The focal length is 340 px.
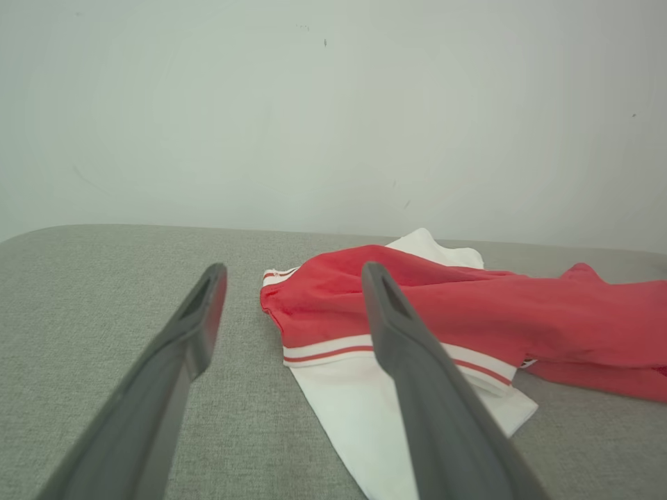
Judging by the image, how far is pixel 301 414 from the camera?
21.5cm

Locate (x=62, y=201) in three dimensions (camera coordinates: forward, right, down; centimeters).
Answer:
(53.8, -48.2, -8.7)

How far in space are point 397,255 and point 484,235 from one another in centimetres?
48.6

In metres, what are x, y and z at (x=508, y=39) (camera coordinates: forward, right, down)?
(0.550, 0.274, -0.332)

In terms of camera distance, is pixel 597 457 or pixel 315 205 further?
pixel 315 205

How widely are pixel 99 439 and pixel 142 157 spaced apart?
589 millimetres

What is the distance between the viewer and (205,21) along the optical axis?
462 mm

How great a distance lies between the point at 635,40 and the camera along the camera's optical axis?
585 millimetres

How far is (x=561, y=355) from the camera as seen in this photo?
0.251m

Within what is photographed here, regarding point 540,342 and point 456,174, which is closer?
point 540,342

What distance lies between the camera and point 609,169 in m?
0.688

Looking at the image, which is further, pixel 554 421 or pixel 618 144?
pixel 618 144

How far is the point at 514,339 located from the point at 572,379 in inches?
2.49

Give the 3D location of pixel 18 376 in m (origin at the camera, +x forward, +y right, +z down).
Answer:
(0.202, -0.215, 0.088)

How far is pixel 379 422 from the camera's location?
0.705 ft

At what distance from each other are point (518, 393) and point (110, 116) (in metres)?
0.629

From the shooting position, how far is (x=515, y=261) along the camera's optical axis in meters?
0.461

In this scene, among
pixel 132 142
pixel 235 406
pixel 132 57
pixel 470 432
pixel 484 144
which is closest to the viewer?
pixel 470 432

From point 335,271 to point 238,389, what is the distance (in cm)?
10.8

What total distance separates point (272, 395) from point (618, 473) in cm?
21.7

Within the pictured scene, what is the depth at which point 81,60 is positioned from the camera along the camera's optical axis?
1.485 feet

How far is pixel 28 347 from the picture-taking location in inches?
8.83

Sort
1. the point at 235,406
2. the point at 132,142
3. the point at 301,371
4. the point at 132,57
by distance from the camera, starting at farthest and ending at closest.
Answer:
1. the point at 132,142
2. the point at 132,57
3. the point at 301,371
4. the point at 235,406
